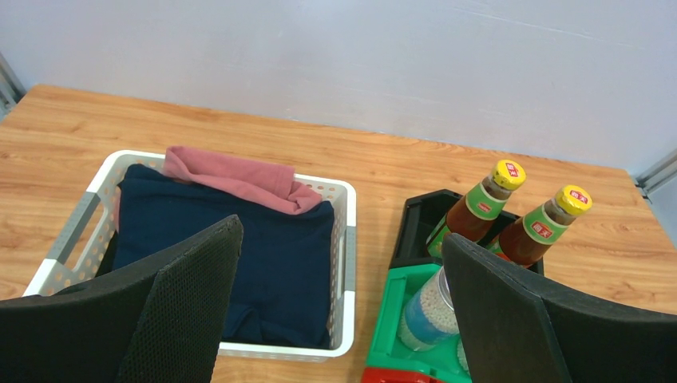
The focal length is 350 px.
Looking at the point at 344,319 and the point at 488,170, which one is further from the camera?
the point at 488,170

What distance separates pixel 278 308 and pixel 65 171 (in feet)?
1.19

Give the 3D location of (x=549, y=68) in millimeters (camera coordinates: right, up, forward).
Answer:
(316, 196, 526)

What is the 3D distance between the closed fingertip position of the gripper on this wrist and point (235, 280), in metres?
0.27

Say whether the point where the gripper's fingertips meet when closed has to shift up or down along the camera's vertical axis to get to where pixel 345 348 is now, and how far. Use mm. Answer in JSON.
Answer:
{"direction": "down", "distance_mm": 126}

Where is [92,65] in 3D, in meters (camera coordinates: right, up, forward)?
(-0.389, 0.199, 0.525)

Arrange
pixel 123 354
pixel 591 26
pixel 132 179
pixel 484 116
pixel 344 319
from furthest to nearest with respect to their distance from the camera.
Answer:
pixel 484 116
pixel 591 26
pixel 132 179
pixel 344 319
pixel 123 354

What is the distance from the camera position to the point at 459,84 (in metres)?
0.55

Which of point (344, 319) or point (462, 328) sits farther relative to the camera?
point (344, 319)

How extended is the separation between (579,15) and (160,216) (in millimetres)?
595

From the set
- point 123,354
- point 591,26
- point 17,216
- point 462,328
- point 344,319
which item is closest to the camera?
point 123,354

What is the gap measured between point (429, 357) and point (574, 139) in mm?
504

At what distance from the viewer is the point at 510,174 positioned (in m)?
0.35

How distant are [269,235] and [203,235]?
295 millimetres

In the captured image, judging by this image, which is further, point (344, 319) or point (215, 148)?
point (215, 148)

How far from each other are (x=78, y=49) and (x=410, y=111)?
1.709ft

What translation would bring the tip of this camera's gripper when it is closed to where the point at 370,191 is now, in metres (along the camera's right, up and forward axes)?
(0.042, 0.023, 0.399)

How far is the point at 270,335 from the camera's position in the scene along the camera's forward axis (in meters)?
0.33

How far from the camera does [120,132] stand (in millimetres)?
525

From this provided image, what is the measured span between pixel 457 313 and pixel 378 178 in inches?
17.47

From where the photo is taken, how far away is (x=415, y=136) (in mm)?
640

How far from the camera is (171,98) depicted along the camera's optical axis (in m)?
0.57

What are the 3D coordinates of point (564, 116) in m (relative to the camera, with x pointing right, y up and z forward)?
(0.385, 0.139, 0.600)

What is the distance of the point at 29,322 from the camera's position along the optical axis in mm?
48

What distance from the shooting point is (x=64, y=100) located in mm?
539

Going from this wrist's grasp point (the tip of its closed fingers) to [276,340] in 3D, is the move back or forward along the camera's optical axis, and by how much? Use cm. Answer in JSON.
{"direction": "forward", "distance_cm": 18.1}

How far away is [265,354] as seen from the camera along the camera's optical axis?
34.5 centimetres
